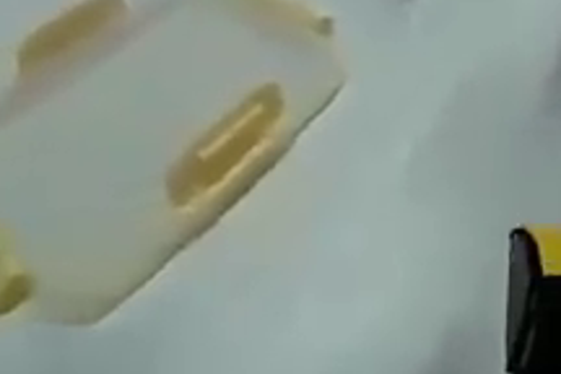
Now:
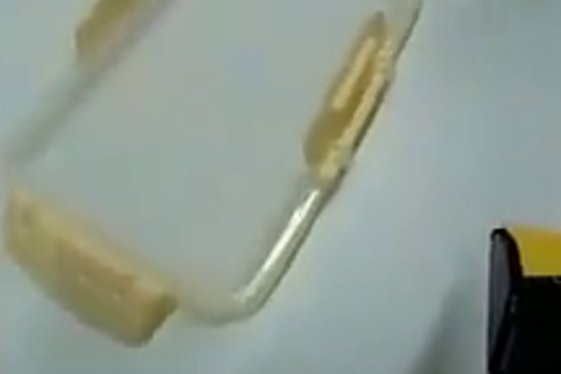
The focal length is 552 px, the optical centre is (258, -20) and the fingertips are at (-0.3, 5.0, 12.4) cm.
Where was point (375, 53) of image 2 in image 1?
[263, 119]
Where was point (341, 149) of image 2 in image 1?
[210, 197]
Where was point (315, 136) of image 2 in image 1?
[179, 178]
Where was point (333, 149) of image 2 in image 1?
[200, 195]
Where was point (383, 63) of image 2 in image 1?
[274, 131]
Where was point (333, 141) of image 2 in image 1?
[201, 188]
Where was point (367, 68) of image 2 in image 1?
[250, 131]
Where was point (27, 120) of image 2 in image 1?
out of view
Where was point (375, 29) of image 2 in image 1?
[265, 98]
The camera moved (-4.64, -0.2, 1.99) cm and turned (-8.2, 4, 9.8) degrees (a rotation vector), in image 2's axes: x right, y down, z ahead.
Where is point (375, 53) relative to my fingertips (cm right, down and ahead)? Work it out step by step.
In image 1: (263, 119)
Lens distortion: small
Without the rotation = (263, 119) rotated by (8.2, -4, -9.8) degrees = (241, 38)
Disparity in x = 241 - 375 = -134 px
Pixels from centre = 241 - 258 = -17 px
Depth = (focal length * move right - pixels from centre * move ahead) / disparity = (552 * (-4.64) - (-17) * 1.99) / (-134) = (-2561.28 - (-33.83)) / (-134) = -2527.45 / (-134) = 18.9 cm
Right of the camera = (x - centre x) * depth / focal length = (375 - 258) * 18.9 / 552 = 4.0 cm
Down from the camera = (y - centre y) * depth / focal length = (53 - (-20)) * 18.9 / 552 = 2.5 cm
Offset = (right, down, depth) - fingertips = (4.0, 2.5, 18.9) - (-0.3, 5.0, 12.4) = (4.3, -2.5, 6.5) cm
Would the fingertips close on that exact spot? no
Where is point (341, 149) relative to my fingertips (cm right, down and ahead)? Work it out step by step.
In image 1: (210, 197)
Lens distortion: large, but it has little effect on this depth
Without the rotation = (210, 197) rotated by (8.2, -4, -9.8) degrees = (204, 119)
Disparity in x = 204 - 341 = -137 px
Pixels from centre = 204 - 258 = -54 px
Depth = (focal length * move right - pixels from centre * move ahead) / disparity = (552 * (-4.64) - (-54) * 1.99) / (-137) = (-2561.28 - (-107.46)) / (-137) = -2453.82 / (-137) = 17.9 cm
Right of the camera: about 2.8 cm
Down from the camera: about 5.7 cm
Offset = (right, down, depth) - fingertips = (2.8, 5.7, 17.9) - (-0.3, 5.0, 12.4) = (3.1, 0.7, 5.5) cm
Would the fingertips close on that exact spot? no
